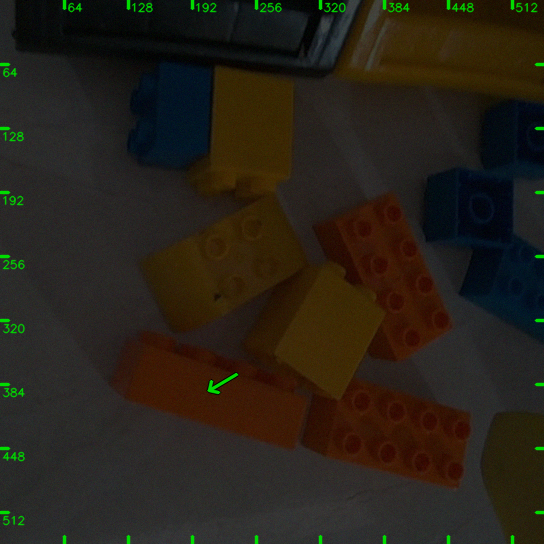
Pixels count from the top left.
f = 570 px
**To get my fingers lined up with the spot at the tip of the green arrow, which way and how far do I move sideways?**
Right: 0.2 inches.

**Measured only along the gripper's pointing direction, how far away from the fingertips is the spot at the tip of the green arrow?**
About 3.2 inches.

